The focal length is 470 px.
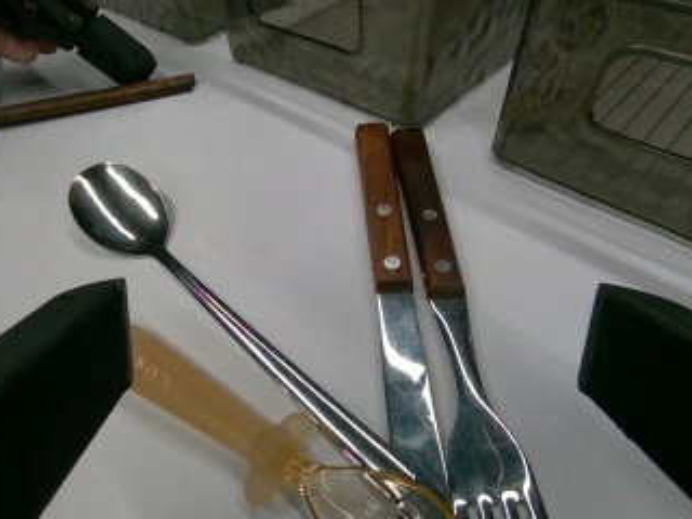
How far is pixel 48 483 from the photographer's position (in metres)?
0.061

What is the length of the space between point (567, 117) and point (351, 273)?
0.339 ft

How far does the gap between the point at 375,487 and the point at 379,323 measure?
0.053 meters

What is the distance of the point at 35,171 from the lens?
23.2 cm

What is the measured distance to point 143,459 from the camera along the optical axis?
0.444 ft

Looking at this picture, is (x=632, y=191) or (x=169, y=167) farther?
(x=169, y=167)

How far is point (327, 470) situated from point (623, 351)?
79 mm

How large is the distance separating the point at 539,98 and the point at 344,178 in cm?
8.5

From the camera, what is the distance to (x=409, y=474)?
12.8 cm

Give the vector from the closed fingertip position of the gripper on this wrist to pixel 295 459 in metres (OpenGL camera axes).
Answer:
(-0.013, -0.047, -0.012)

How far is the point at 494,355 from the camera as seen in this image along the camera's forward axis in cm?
15.5

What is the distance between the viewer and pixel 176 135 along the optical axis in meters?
0.248

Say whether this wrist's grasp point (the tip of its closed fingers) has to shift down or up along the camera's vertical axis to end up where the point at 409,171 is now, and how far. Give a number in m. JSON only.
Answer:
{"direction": "up", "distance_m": 0.044}

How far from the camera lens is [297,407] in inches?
5.71

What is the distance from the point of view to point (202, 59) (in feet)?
1.005

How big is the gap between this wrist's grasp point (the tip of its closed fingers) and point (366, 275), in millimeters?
67

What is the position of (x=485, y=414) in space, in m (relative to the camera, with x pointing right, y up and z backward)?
(0.040, -0.045, -0.139)

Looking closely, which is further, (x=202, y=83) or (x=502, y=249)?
(x=202, y=83)

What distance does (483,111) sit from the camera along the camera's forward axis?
0.814 ft

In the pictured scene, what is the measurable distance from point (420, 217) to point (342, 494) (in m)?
0.105

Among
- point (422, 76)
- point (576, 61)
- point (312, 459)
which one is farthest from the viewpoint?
point (422, 76)

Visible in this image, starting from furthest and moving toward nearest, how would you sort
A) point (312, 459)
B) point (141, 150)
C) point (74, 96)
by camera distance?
point (74, 96)
point (141, 150)
point (312, 459)

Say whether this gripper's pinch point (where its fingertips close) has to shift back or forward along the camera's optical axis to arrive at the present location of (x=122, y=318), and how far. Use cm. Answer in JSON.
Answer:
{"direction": "back", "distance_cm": 3.4}

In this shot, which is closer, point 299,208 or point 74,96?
point 299,208

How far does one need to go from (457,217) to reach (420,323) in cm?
5.6

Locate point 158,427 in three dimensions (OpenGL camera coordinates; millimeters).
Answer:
(-58, -52, -142)

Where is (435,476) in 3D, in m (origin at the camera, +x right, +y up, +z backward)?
(0.024, -0.059, -0.129)
